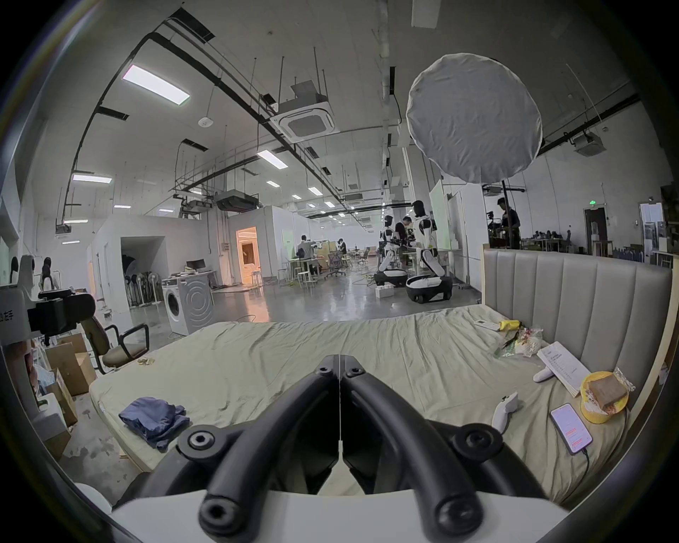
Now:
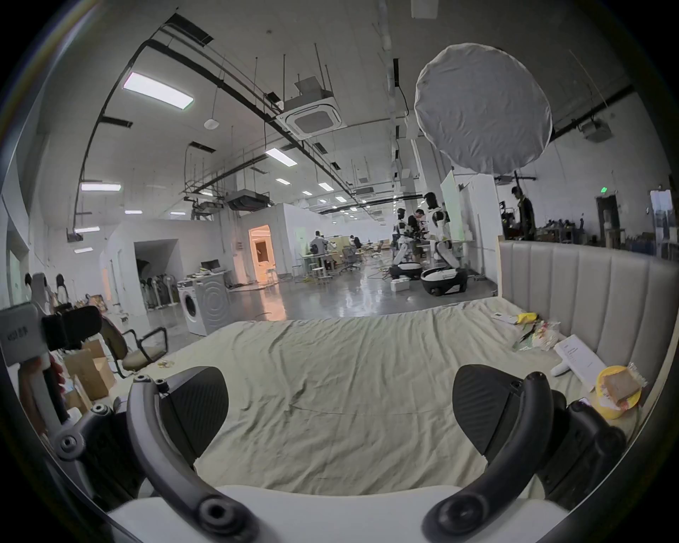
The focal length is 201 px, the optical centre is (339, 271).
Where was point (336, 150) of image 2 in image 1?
[327, 155]
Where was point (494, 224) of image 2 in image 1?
[480, 233]
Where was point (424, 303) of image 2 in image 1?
[408, 310]
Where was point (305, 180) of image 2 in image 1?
[294, 184]
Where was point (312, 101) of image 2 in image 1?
[306, 105]
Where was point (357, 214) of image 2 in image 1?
[345, 219]
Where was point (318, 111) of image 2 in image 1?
[312, 115]
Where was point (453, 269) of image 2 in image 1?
[438, 277]
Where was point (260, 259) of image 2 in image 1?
[246, 261]
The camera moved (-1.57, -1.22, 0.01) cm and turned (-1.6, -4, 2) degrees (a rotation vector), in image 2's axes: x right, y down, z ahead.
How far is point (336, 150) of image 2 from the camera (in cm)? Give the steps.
In image 1: (327, 155)
Lens distortion: too large to triangulate
Estimated depth ≈ 724.1 cm
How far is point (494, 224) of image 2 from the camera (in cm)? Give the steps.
In image 1: (480, 233)
Lens distortion: too large to triangulate
Estimated depth ≈ 223.6 cm
